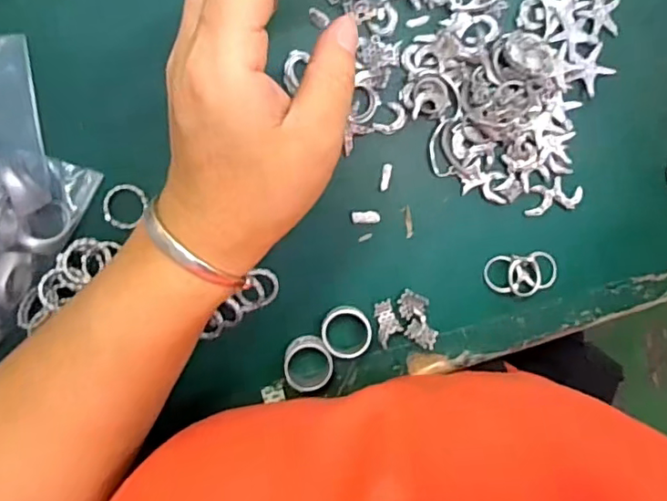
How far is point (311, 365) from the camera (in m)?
0.314
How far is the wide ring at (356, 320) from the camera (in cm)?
32.0
